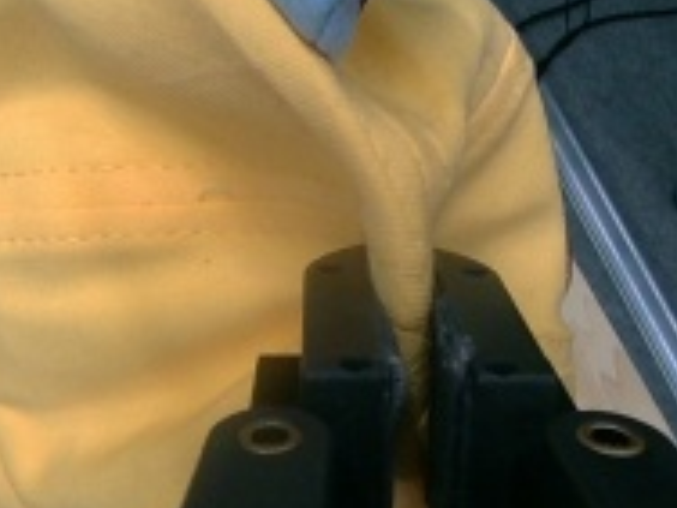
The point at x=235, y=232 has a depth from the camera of 0.13 meters.
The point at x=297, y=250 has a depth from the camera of 0.13 meters.
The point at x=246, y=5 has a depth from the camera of 0.09 meters.
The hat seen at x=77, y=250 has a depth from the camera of 0.13 meters.
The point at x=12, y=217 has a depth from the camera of 0.13 meters.
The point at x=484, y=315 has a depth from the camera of 0.09 meters.
